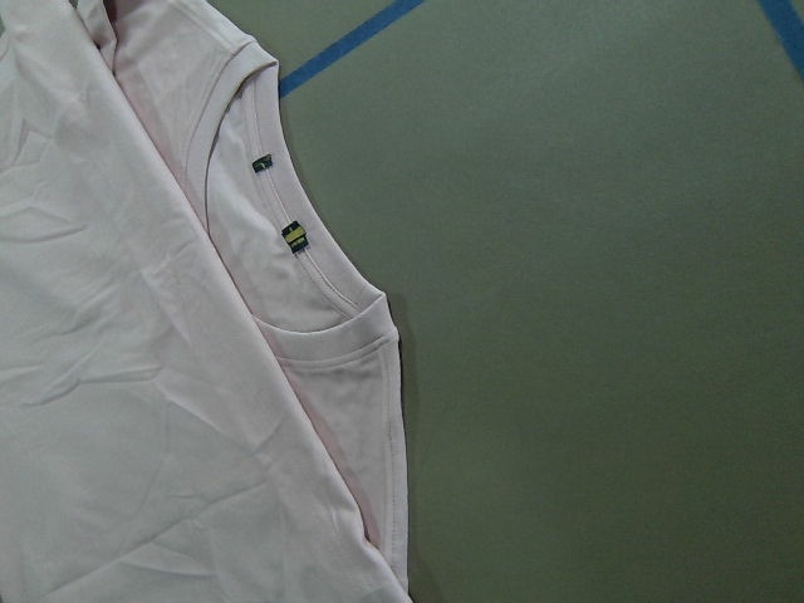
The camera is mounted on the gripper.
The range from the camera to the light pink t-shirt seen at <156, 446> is 36.2 cm.
